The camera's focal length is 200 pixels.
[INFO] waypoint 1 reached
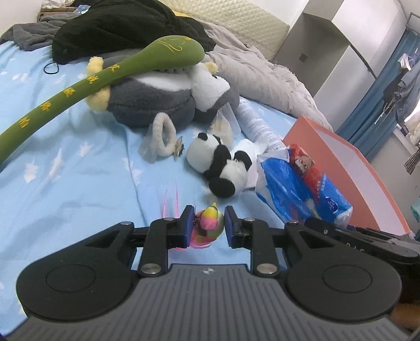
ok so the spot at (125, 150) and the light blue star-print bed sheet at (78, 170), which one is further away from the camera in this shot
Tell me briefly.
Probably the spot at (125, 150).
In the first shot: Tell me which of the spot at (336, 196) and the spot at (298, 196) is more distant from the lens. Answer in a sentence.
The spot at (298, 196) is the farther one.
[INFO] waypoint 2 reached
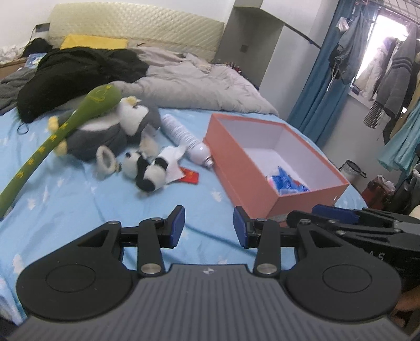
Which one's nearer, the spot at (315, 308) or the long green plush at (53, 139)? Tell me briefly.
Going with the spot at (315, 308).
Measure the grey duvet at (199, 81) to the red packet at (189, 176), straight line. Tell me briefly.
Close to 53.7 centimetres.
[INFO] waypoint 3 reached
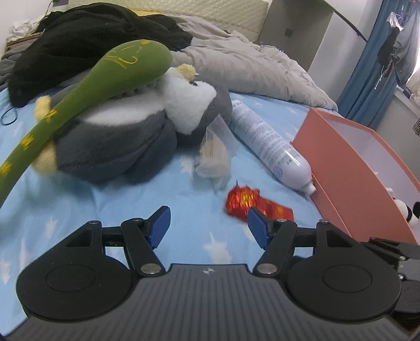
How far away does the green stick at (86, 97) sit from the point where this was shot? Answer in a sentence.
I'd estimate 17.3 centimetres.
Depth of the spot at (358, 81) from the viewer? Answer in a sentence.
The spot at (358, 81) sits about 164.3 centimetres away.
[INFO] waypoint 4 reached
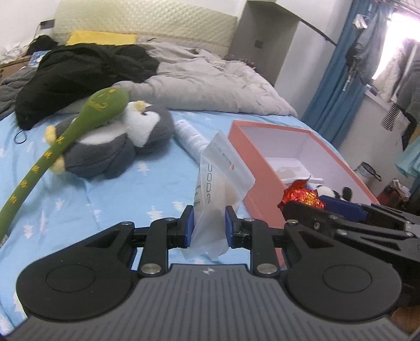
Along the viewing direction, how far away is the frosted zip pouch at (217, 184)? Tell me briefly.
14.3 centimetres, roughly.
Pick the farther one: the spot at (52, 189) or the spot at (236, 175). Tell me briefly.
The spot at (52, 189), I'd say.
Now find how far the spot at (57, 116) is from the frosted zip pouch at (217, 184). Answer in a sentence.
It's about 60.9 centimetres.
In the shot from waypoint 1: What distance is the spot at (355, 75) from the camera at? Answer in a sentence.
That's 152.4 centimetres.
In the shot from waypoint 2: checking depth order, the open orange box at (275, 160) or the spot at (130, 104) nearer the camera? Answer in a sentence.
The spot at (130, 104) sits closer.
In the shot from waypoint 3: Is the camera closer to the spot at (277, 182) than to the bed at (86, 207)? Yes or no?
No
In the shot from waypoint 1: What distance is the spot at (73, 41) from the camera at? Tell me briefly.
Roughly 33.5 centimetres from the viewpoint.
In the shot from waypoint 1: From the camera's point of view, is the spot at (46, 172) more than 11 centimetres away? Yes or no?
Yes
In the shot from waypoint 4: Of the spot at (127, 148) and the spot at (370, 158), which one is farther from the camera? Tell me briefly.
The spot at (370, 158), by depth.
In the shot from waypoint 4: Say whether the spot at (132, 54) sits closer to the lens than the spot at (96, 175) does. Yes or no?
No
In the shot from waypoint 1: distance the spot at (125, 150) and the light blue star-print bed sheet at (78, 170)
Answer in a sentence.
It's about 7.6 centimetres.
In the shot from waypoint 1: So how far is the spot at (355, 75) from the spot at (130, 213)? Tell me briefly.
About 236.3 centimetres, straight-line.
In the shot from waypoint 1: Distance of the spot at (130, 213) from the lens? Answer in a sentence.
It's roughly 20.5 centimetres from the lens.
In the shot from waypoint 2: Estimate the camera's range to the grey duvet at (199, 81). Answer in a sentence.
Its depth is about 83.1 centimetres.
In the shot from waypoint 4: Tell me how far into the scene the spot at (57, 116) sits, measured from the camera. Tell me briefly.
Somewhere near 47.1 centimetres.
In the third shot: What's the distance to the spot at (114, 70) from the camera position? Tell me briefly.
Roughly 18.3 centimetres from the viewpoint.
